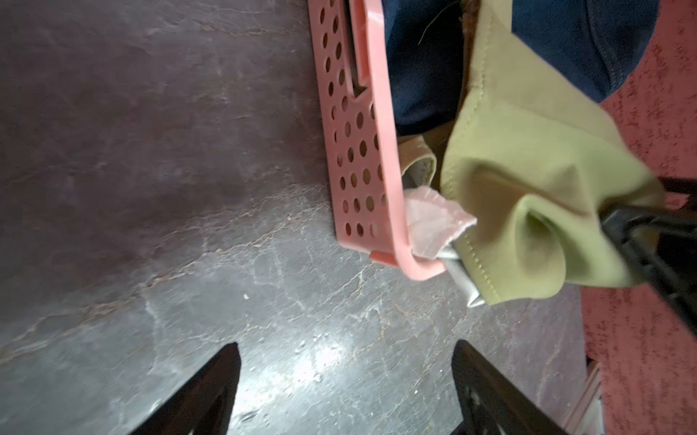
Given the point at (561, 281) and the point at (434, 391), return the one closer to the camera. -> The point at (561, 281)
Which of these two is further from the camera: the point at (374, 295), the point at (298, 378)? -> The point at (374, 295)
Roughly how far is the point at (298, 378) from the point at (515, 266) in the actual scene? -> 6.0 inches
Need depth of the point at (357, 124) from the camera. -> 5.5 inches
From where this photo was taken, how far away is the point at (77, 369)? -> 4.5 inches
